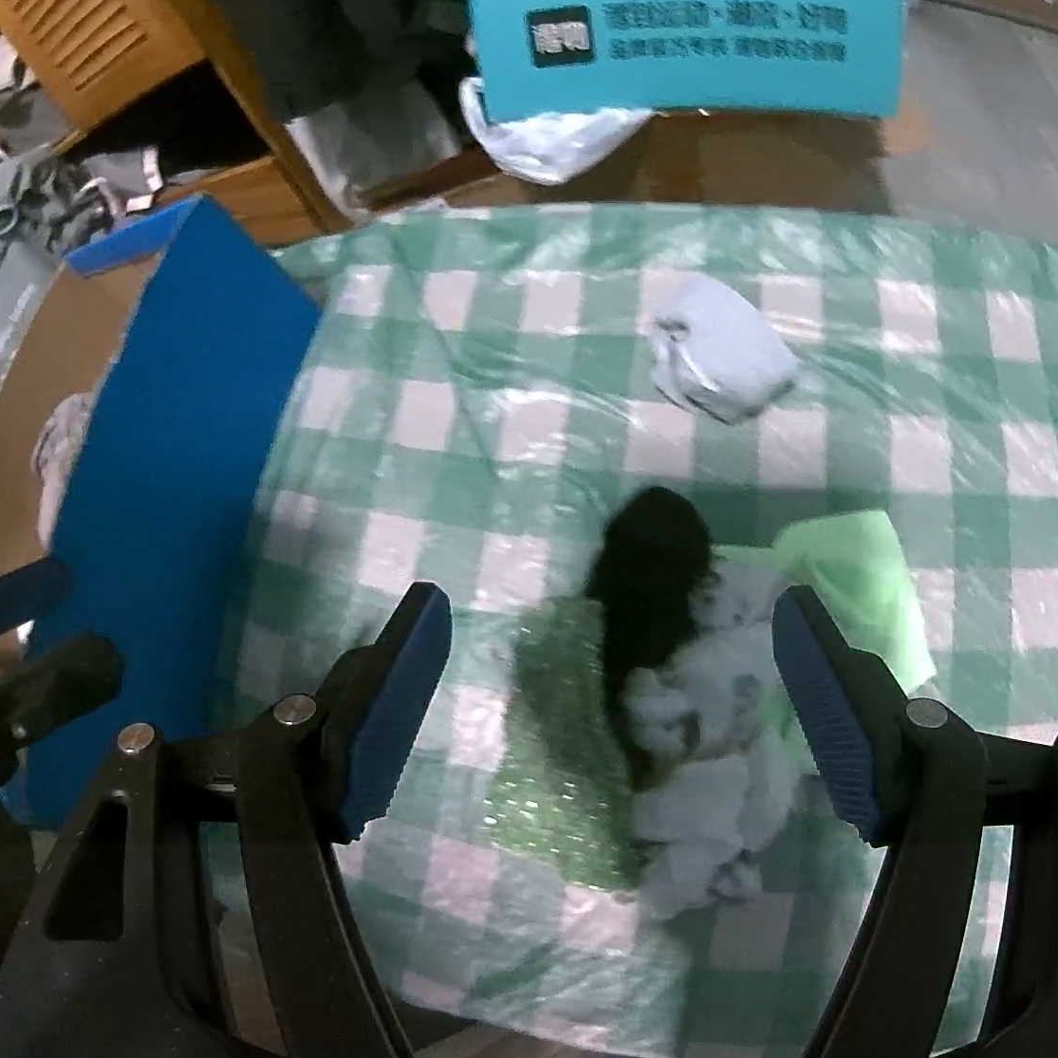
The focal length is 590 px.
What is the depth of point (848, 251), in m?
0.261
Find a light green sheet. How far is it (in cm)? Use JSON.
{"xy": [859, 575], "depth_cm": 21.6}
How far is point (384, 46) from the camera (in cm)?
44.2
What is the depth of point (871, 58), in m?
0.349
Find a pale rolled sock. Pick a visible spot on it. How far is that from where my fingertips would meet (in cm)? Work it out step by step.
Where the fingertips would meet: at (615, 609), depth ≈ 12.9 cm
Pale rolled sock: at (721, 361), depth ≈ 22.0 cm
Ahead = object depth − fingertip depth = 22.0 − 12.9 = 9.1 cm
Right of the fingertips ≈ 4.1 cm
Down from the fingertips ≈ -7.0 cm
Total distance = √(ahead² + right² + down²) = √(9.1² + 4.1² + (-7.0)²) = 12.2 cm
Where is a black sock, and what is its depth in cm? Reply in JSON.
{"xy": [650, 566], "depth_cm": 18.8}
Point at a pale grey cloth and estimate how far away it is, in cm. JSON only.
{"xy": [712, 746], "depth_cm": 16.5}
